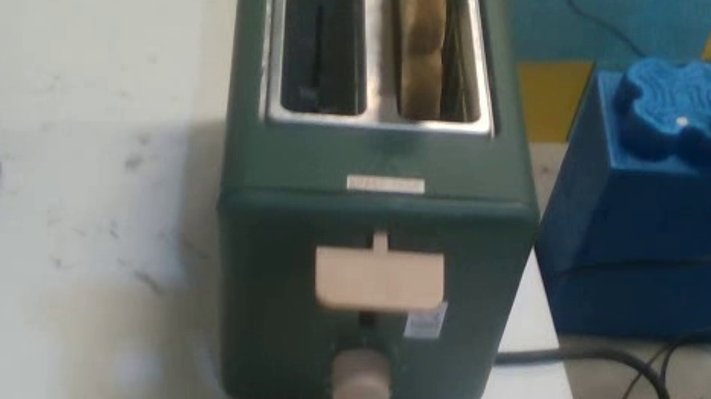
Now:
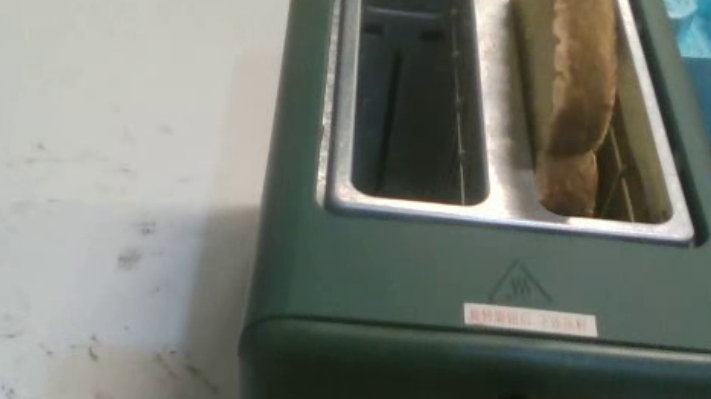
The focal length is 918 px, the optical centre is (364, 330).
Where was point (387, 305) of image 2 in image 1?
[302, 178]
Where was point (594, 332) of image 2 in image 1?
[423, 190]
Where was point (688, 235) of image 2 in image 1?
[490, 128]
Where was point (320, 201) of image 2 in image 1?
[261, 117]
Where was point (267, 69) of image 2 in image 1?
[229, 5]
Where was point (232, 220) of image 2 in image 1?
[206, 130]
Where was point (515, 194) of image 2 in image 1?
[384, 108]
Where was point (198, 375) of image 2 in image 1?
[190, 245]
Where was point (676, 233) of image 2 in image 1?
[482, 128]
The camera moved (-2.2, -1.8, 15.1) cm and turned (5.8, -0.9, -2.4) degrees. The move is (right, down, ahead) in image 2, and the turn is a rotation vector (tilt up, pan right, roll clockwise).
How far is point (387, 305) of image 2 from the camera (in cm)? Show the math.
In image 1: (302, 178)
Lens distortion: small
With the camera's turn undone = (302, 178) rotated by (-5.8, 0.9, 2.4) degrees = (322, 270)
Parallax in x = 322 - 387 = -65 px
Pixels from centre = 322 - 364 = -42 px
Depth = (focal length * move right - pixels from centre * move ahead) / parallax = (918 * (-2.2) - (-42) * 15.1) / (-65) = (-2019.6 - (-634.2)) / (-65) = -1385.4 / (-65) = 21.3 cm
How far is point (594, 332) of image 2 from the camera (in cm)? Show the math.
In image 1: (423, 190)
Lens distortion: small
With the camera's turn undone = (423, 190) rotated by (-5.8, 0.9, 2.4) degrees = (441, 287)
Parallax in x = 441 - 594 = -153 px
Pixels from centre = 441 - 364 = 77 px
Depth = (focal length * move right - pixels from centre * move ahead) / parallax = (918 * (-2.2) - 77 * 15.1) / (-153) = (-2019.6 - 1162.7) / (-153) = -3182.3 / (-153) = 20.8 cm
